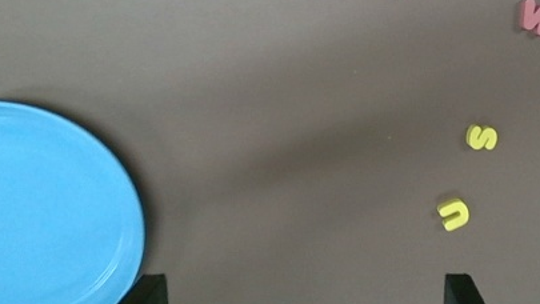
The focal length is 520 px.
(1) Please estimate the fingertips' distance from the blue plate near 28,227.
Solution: 31.9 centimeters.
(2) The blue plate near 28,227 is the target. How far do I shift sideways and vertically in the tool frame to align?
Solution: 22.5 centimeters left, then 5.8 centimeters down.
